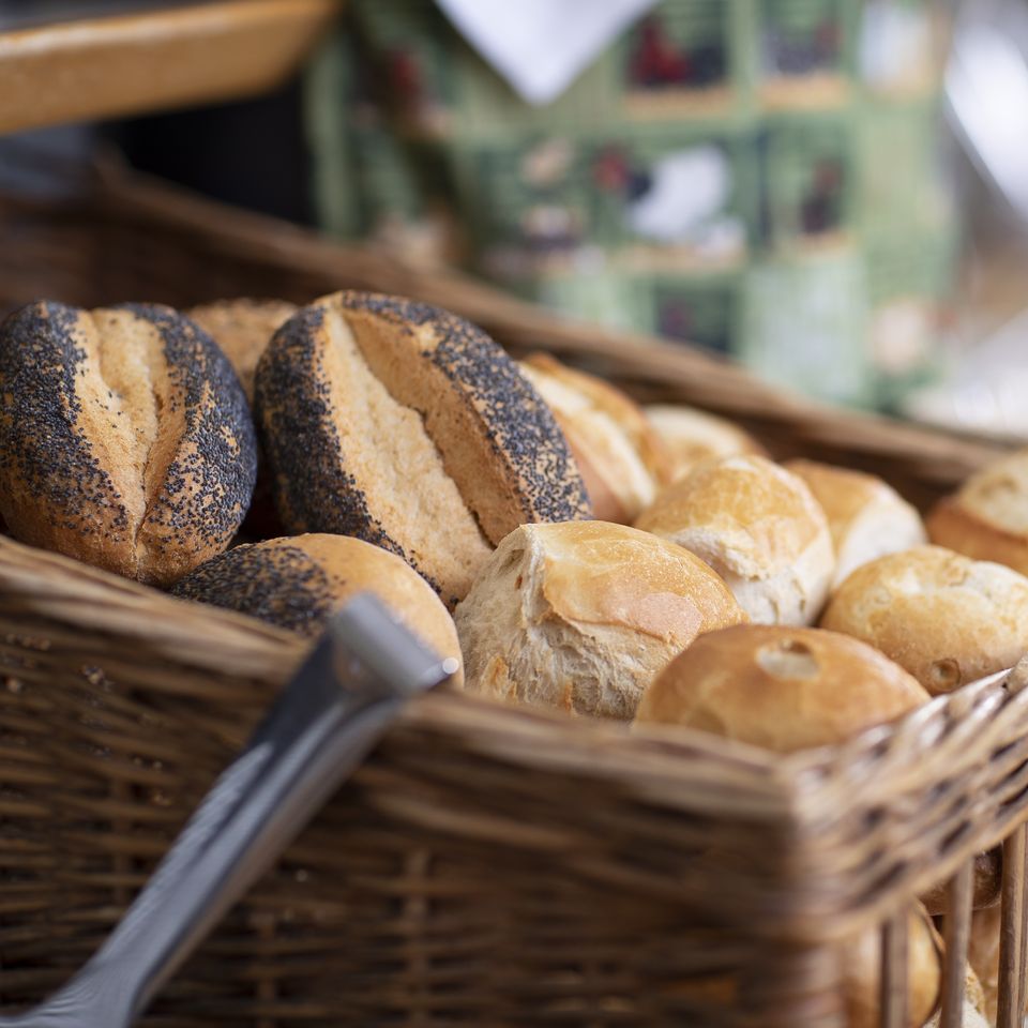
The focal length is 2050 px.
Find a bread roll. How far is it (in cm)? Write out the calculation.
Location: (407, 435)
Opposite edges: (268, 350), (580, 517)
Span in pixels = sqrt((580 - 268)**2 + (517 - 350)**2) = 354 px
Physical span ~ 9.5 cm
Distance = focal length * physical span / span in pixels = 2050 * 9.5 / 354 = 55.0 cm
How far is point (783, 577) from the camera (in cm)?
55.9
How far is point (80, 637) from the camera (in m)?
0.458
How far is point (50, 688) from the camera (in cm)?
47.1
